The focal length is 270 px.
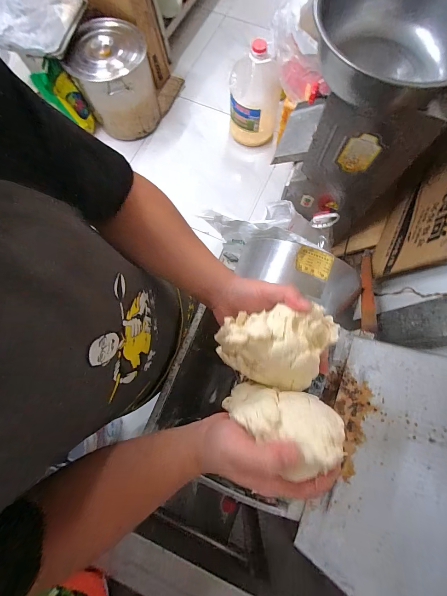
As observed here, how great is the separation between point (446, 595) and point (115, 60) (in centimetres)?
191.8

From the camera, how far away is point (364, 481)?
0.51 meters

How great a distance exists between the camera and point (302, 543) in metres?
0.54

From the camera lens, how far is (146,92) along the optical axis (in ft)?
4.32

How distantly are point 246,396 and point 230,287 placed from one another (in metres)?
0.13

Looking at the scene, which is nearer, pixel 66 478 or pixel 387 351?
pixel 66 478

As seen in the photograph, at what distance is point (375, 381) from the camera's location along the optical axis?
55.9 cm

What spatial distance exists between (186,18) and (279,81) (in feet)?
2.99

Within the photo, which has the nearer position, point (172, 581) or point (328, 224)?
point (172, 581)

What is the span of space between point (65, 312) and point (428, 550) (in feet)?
1.89

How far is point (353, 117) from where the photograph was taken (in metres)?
0.70

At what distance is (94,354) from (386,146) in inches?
35.07

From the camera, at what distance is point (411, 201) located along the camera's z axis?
3.134 feet

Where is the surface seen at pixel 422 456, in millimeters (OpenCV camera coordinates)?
(325, 254, 462)

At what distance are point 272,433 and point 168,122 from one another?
5.953 feet

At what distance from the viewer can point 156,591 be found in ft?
1.51

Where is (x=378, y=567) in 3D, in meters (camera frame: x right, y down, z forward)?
(0.241, 0.414, 0.457)

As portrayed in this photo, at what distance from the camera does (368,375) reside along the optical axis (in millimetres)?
572

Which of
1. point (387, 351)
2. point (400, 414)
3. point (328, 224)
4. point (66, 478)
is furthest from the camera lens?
point (328, 224)

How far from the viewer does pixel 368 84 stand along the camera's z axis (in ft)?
1.71

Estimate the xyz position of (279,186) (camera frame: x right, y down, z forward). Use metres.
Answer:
(0.353, -0.705, 1.650)

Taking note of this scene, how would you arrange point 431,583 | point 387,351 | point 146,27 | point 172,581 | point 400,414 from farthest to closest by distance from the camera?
point 146,27, point 387,351, point 400,414, point 172,581, point 431,583
